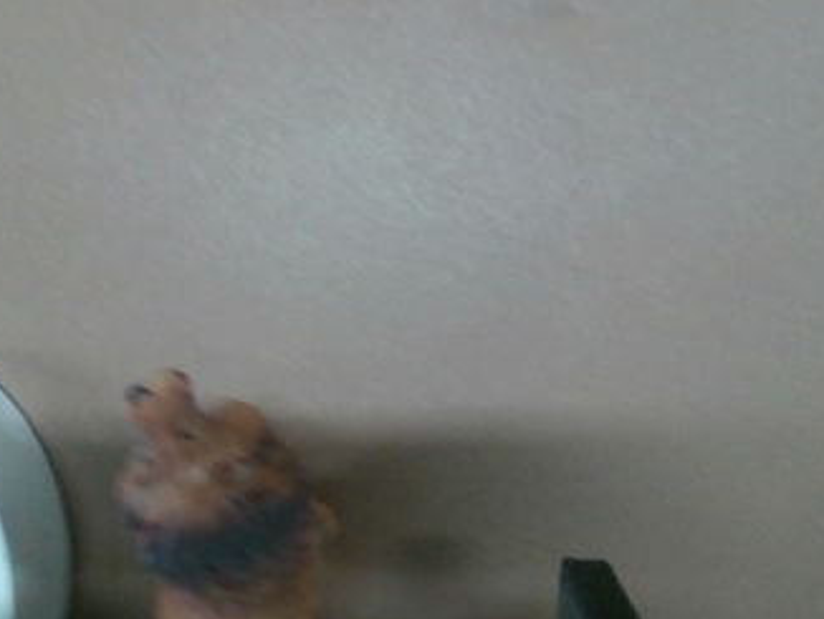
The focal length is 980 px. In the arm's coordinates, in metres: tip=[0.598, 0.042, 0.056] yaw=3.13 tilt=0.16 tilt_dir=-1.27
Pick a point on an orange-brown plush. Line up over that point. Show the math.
Orange-brown plush: pixel (228, 526)
Going straight down, the gripper lands at: (276, 569)
Gap right in the image ≈ -0.008 m
Gap up in the image ≈ 0.010 m
Image right, in the arm's axes = (cos(yaw), sin(yaw)) = (cos(3.13), sin(3.13)) = (-1.000, 0.012)
Image up, in the arm's axes = (-sin(yaw), cos(yaw)) = (-0.012, -1.000)
Move = gap right × image right + gap up × image up = -0.008 × (-1.000, 0.012) + 0.010 × (-0.012, -1.000) = (0.008, -0.010) m
Goal = tip + move = (0.598, 0.042) + (0.008, -0.010) = (0.606, 0.032) m
Length of the move = √(0.008² + (-0.010)²) = 0.013 m
Lined up before moving (within 0.02 m)? 0.013 < 0.02, so yes
